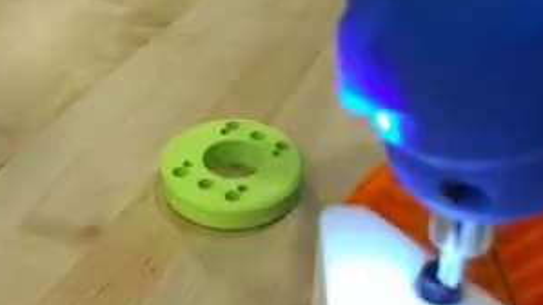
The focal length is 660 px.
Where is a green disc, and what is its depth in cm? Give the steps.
Pixel: (231, 162)
Endpoints: (160, 175), (300, 175)
Size in pixels = 300 − 160 = 140 px
Real size ≈ 8.4 cm
Depth = focal length × real size ÷ size in pixels = 660 × 8.4 ÷ 140 = 39.6 cm
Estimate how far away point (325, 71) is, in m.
0.54
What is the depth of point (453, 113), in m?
0.11
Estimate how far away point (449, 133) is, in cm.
10.4
